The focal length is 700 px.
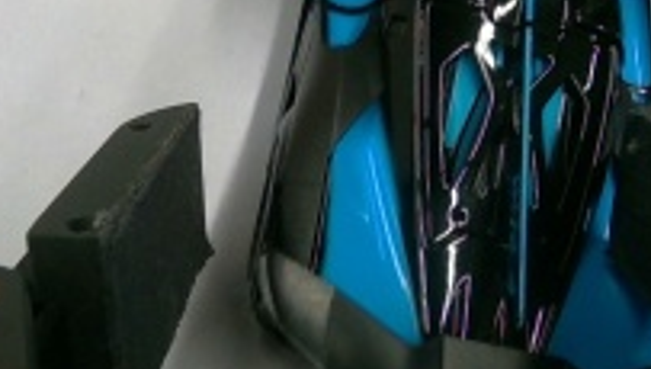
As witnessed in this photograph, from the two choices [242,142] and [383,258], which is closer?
[383,258]

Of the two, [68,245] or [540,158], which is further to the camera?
[540,158]

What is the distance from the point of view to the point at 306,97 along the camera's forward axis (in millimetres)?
94

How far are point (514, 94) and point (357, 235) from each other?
0.028 m

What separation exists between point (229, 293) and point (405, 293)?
43 millimetres

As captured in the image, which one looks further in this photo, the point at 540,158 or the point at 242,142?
the point at 242,142

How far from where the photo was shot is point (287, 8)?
0.140m

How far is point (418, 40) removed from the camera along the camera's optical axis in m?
0.091

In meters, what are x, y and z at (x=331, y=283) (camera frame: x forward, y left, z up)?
(0.087, -0.001, -0.012)

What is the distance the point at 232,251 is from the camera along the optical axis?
12.1 cm

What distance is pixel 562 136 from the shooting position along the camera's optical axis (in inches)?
3.60

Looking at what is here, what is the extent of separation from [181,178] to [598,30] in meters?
0.060

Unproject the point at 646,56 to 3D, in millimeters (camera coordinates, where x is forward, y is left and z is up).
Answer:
(99, -47, 19)

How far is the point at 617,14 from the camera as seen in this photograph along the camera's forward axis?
0.317 ft

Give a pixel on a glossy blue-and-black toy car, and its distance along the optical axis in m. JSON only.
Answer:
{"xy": [473, 203], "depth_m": 0.088}

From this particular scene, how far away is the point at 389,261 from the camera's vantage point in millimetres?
86

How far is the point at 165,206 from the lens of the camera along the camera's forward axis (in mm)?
81

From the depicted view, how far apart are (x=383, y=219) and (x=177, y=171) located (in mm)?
26
